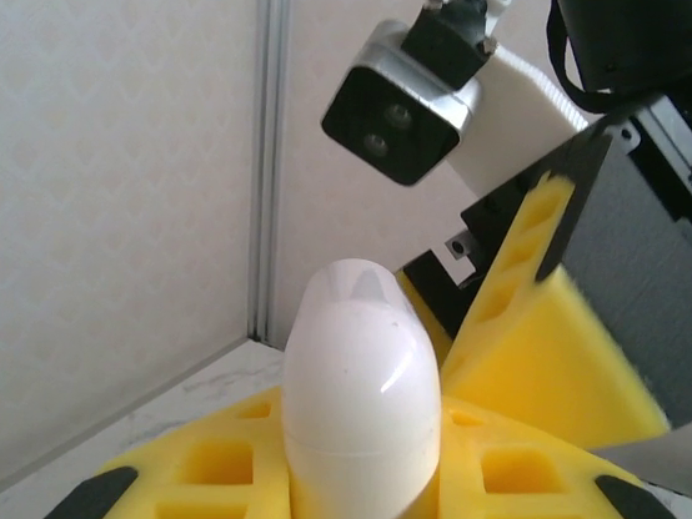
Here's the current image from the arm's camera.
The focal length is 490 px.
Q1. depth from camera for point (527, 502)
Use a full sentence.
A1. From the lens, point (527, 502) is about 0.059 m away.

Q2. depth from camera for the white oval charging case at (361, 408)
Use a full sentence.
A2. From the lens, the white oval charging case at (361, 408) is about 0.061 m away.

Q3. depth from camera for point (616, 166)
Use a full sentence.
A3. From the lens, point (616, 166) is about 0.096 m away.

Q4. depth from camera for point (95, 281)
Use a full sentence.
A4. From the lens, point (95, 281) is about 0.585 m away.

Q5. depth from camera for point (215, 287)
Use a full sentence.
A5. From the lens, point (215, 287) is about 0.800 m away.

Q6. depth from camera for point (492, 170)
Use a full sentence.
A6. From the lens, point (492, 170) is about 0.168 m away.

